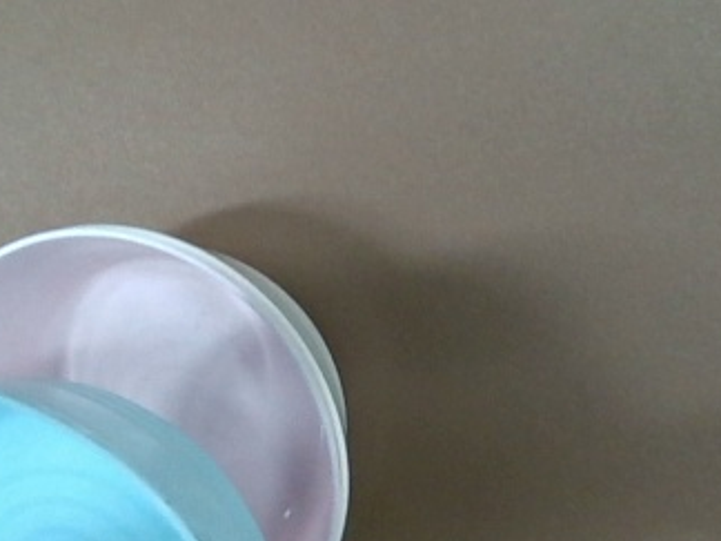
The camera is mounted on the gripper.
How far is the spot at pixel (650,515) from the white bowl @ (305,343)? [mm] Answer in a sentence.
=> The Euclidean distance from the spot at pixel (650,515) to the white bowl @ (305,343) measures 106 millimetres.
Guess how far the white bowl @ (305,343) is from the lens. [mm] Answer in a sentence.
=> Relative to the camera, the white bowl @ (305,343) sits at a depth of 227 millimetres.
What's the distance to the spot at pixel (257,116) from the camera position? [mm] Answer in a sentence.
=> The camera depth at the spot at pixel (257,116) is 239 millimetres.
